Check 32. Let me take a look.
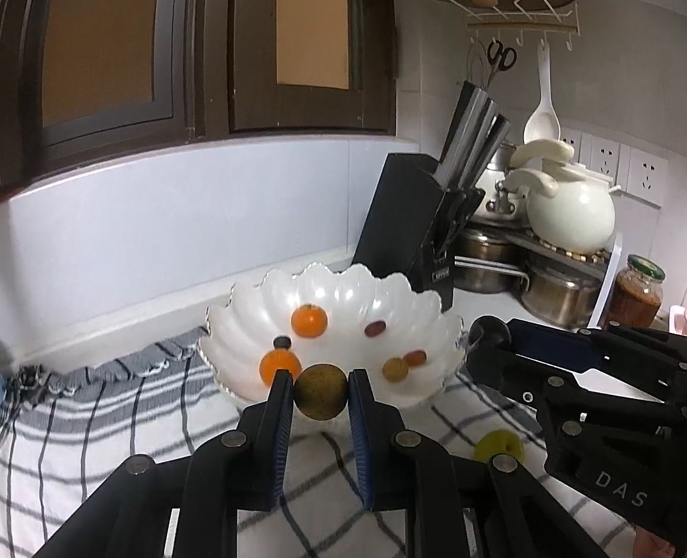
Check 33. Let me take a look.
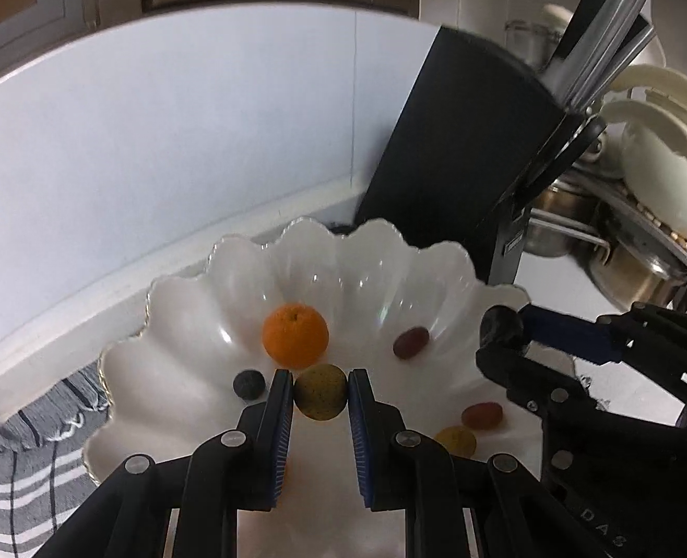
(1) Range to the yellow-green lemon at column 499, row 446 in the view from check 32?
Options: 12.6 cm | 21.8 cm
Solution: 21.8 cm
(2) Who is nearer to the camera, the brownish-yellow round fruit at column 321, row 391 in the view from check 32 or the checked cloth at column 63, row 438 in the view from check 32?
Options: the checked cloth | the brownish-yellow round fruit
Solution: the brownish-yellow round fruit
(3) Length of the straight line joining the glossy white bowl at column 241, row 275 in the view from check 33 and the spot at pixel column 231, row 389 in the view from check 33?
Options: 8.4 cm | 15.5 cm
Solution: 8.4 cm
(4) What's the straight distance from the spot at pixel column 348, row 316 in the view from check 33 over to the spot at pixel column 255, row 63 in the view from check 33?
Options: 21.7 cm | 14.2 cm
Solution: 21.7 cm
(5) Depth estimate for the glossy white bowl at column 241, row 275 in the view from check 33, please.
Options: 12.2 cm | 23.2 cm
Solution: 23.2 cm
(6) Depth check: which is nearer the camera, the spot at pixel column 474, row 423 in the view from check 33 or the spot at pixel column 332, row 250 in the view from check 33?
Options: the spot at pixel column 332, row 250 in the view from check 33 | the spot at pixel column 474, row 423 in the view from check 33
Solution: the spot at pixel column 474, row 423 in the view from check 33
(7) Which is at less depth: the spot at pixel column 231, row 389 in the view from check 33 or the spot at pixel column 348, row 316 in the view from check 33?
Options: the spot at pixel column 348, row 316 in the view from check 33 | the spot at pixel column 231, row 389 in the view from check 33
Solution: the spot at pixel column 231, row 389 in the view from check 33
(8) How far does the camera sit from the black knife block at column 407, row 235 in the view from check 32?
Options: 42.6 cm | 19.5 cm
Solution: 42.6 cm
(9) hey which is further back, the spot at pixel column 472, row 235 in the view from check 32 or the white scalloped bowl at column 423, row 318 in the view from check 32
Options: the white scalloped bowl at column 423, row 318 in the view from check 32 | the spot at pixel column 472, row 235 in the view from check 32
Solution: the spot at pixel column 472, row 235 in the view from check 32
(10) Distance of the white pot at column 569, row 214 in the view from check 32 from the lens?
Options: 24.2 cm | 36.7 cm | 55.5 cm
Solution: 36.7 cm
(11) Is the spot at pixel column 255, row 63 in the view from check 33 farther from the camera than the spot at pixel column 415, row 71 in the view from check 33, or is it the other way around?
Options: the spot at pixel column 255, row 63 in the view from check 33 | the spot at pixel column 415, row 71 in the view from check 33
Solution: the spot at pixel column 415, row 71 in the view from check 33
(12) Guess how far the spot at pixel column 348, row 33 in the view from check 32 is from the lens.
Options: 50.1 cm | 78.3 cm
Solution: 50.1 cm
